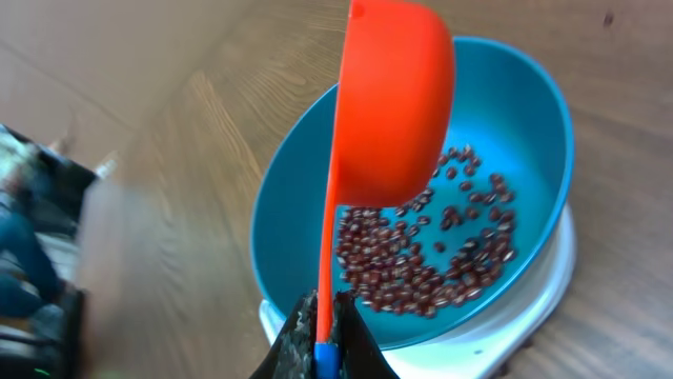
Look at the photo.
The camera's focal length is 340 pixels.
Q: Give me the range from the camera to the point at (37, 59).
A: 703 millimetres.
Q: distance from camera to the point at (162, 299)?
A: 409 millimetres.
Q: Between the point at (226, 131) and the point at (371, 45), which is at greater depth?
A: The point at (226, 131).
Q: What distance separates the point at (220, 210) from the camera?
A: 434 millimetres.
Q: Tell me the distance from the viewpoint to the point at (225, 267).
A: 367 millimetres.
